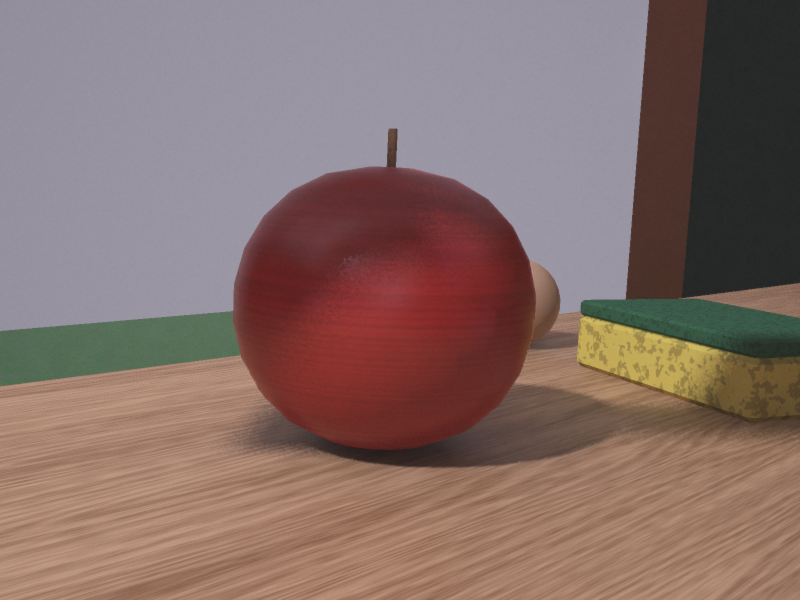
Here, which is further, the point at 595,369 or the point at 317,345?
the point at 595,369

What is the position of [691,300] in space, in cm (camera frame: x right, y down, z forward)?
(12.3, 0.0, 39.5)

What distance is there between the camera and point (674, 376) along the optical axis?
32.7cm

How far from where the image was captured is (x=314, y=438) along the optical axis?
0.256 metres

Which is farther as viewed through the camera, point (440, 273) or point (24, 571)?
point (440, 273)

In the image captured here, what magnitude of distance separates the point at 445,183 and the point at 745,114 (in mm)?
2033

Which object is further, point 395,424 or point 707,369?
point 707,369

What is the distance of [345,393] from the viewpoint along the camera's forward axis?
0.719 feet

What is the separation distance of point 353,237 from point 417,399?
41 mm

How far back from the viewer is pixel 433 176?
0.782 ft

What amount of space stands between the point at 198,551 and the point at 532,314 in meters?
0.105

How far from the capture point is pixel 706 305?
379 mm

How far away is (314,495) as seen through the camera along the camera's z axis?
0.690 ft

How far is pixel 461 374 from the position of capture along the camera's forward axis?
22.1 centimetres

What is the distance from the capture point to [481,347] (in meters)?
0.221

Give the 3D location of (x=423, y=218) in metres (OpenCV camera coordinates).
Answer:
(0.006, -0.019, 0.220)

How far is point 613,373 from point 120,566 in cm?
23.3

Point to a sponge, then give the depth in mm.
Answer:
(698, 353), 316 mm
